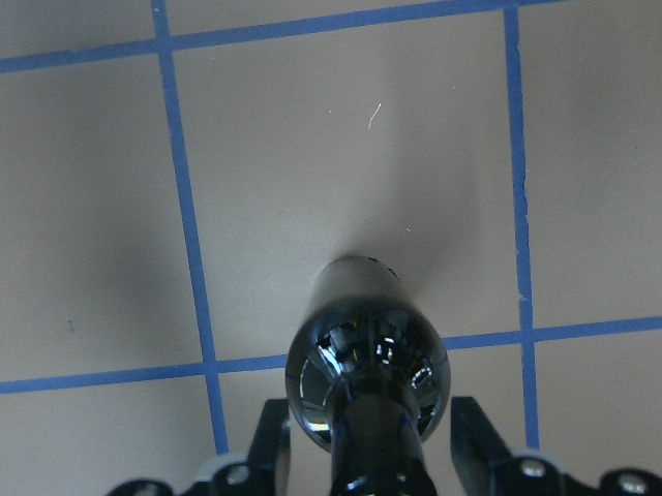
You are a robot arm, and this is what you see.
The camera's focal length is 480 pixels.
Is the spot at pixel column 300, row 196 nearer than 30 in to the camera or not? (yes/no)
yes
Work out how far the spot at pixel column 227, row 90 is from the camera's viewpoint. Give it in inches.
13.3
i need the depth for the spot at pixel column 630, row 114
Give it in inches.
13.2
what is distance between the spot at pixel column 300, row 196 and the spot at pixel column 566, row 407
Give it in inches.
10.2
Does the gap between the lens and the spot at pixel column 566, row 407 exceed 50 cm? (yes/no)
no
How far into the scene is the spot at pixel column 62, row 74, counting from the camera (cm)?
34.0
